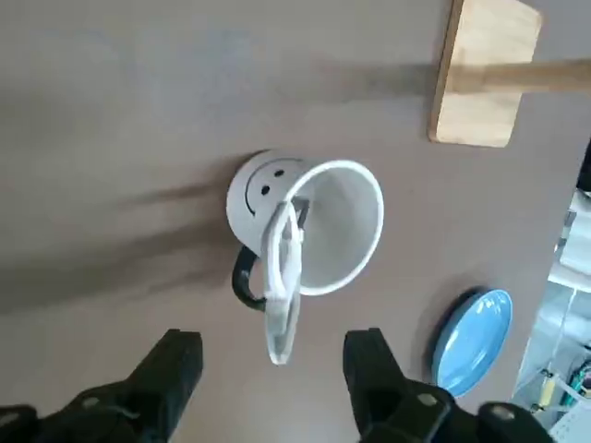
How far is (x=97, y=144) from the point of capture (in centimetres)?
22.7

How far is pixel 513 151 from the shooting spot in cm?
51.1

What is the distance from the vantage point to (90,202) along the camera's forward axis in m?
0.235

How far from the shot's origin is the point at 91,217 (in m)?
0.238

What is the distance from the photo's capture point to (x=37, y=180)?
21.5 cm

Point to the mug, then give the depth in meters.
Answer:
(338, 222), 0.295 meters

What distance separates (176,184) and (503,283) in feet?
1.941

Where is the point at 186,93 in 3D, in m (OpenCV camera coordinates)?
(-0.077, -0.092, 0.247)

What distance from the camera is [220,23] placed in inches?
9.67

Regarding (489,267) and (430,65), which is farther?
(489,267)

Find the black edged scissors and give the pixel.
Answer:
(283, 278)

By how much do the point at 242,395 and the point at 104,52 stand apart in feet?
1.051

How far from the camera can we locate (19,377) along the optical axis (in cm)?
24.3

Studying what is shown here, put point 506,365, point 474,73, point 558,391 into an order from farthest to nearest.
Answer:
point 558,391, point 506,365, point 474,73

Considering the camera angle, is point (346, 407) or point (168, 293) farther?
point (346, 407)

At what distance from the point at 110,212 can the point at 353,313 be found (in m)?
0.285

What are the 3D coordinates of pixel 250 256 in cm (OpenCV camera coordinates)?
(-3.9, 2.5, 29.6)

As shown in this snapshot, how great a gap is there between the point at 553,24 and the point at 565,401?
4.253 metres

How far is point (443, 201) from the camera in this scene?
1.481 ft
